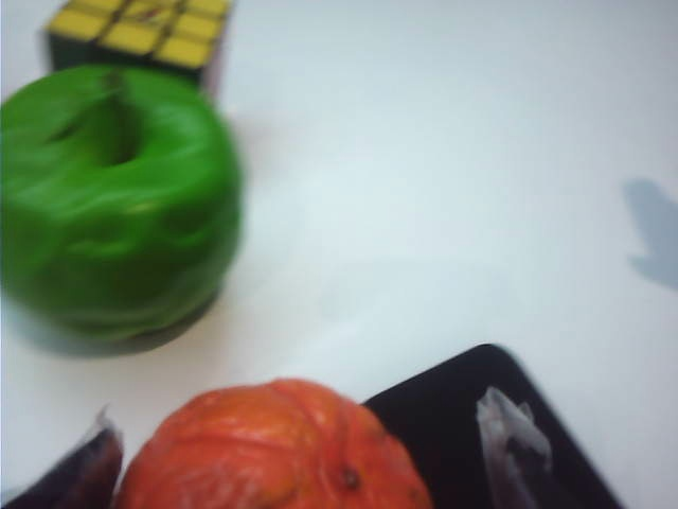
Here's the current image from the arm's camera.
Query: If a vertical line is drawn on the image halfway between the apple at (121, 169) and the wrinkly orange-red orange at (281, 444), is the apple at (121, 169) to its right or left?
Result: Left.
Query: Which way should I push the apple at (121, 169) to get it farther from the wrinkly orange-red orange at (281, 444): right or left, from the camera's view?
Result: Left.
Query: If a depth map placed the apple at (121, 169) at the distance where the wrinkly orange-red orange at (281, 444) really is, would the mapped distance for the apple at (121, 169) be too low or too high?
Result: Too low.
